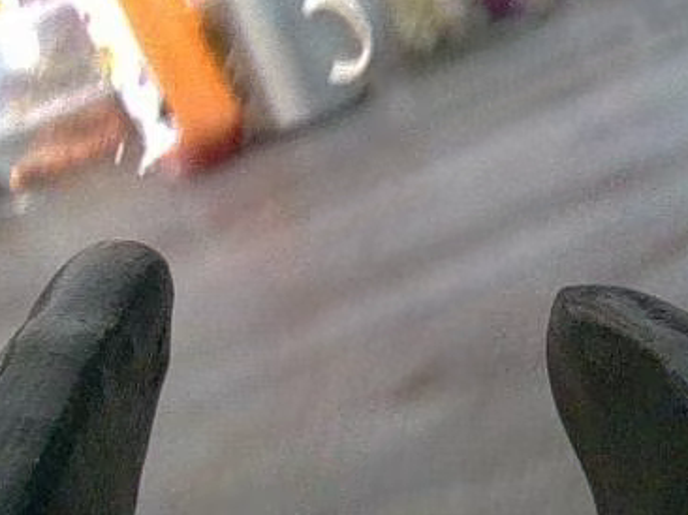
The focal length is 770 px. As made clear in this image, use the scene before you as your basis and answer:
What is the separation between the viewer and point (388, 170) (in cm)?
30.4

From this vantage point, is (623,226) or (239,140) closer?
(623,226)

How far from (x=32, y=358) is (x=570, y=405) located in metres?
0.068

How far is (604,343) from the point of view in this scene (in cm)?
9.0

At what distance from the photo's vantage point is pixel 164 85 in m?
0.405

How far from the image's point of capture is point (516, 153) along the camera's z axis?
275mm

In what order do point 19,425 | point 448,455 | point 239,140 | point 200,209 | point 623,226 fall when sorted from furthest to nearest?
point 239,140 > point 200,209 > point 623,226 > point 448,455 > point 19,425

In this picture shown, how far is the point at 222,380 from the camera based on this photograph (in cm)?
20.8

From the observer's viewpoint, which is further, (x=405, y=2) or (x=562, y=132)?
(x=405, y=2)

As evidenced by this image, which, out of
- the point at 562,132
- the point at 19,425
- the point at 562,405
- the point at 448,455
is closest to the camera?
the point at 19,425

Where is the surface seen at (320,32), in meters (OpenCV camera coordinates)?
(-0.013, -0.121, 0.409)

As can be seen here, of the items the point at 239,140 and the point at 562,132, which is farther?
the point at 239,140

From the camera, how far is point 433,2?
43.7 cm

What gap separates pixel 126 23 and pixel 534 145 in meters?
0.233

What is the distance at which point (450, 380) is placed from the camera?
17.8 centimetres

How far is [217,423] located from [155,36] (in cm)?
26.7

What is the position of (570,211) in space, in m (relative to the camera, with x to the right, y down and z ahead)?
(0.066, -0.014, 0.226)

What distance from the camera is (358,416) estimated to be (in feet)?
0.580

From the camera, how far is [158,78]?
1.326 ft

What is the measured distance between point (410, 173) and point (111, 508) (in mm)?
231

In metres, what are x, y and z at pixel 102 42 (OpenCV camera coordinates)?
(-0.135, -0.121, 0.418)

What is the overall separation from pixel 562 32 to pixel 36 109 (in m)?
0.371
